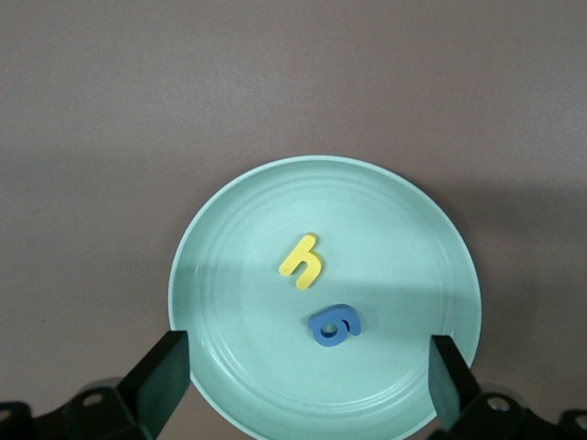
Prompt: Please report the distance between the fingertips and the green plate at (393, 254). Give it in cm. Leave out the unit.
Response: 12.1

